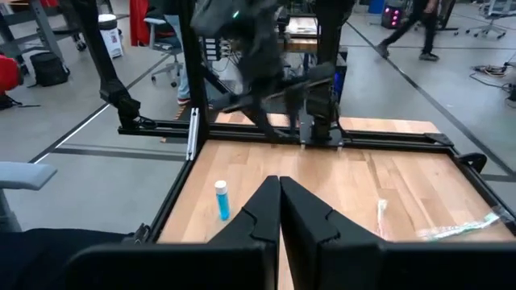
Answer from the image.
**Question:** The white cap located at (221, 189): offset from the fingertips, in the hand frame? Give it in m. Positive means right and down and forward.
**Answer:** (-0.082, +0.217, +0.363)

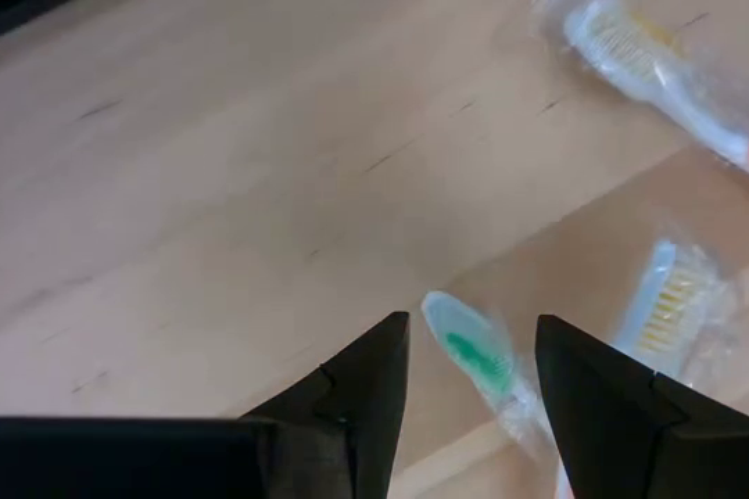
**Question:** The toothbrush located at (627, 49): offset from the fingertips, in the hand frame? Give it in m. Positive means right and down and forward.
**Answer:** (+0.043, -0.066, +0.035)

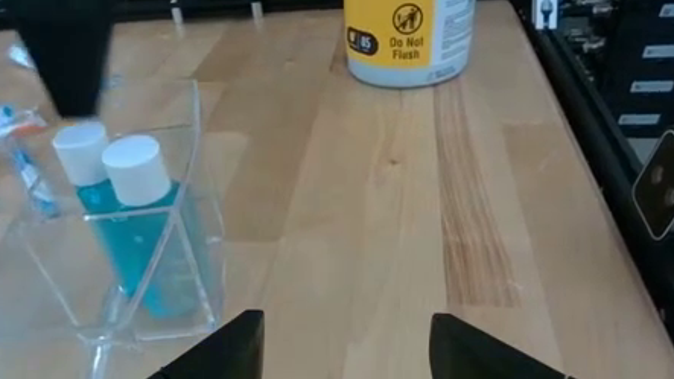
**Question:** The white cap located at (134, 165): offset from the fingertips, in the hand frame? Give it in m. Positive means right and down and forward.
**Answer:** (-0.078, -0.018, +0.104)

